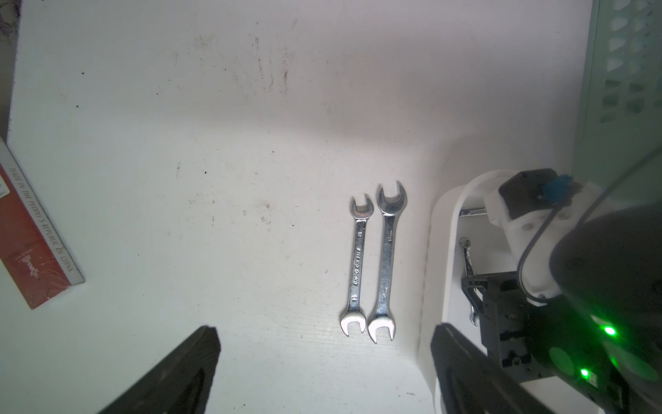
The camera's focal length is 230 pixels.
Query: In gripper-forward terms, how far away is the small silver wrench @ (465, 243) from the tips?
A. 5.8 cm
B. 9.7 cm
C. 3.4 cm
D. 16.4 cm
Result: D
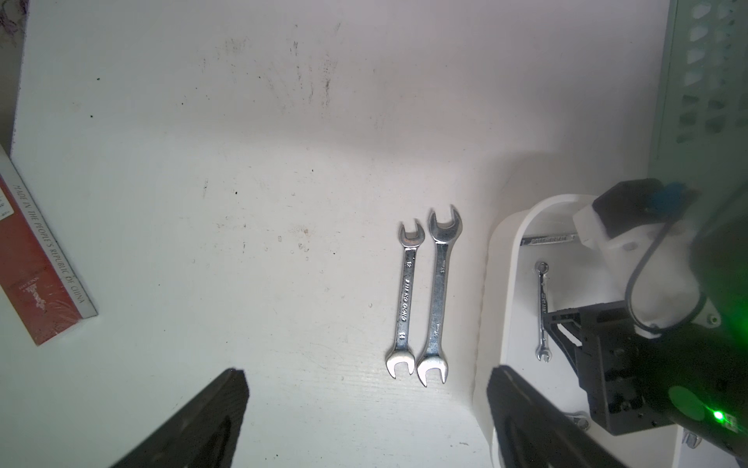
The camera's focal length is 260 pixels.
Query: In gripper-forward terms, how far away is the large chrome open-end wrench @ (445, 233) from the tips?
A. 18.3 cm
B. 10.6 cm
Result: A
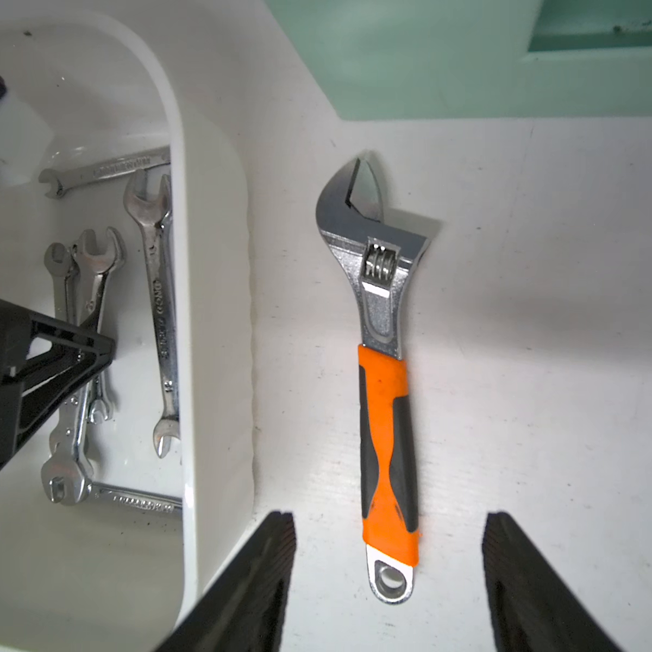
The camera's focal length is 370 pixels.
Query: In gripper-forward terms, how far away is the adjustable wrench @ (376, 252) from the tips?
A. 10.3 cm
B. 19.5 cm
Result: A
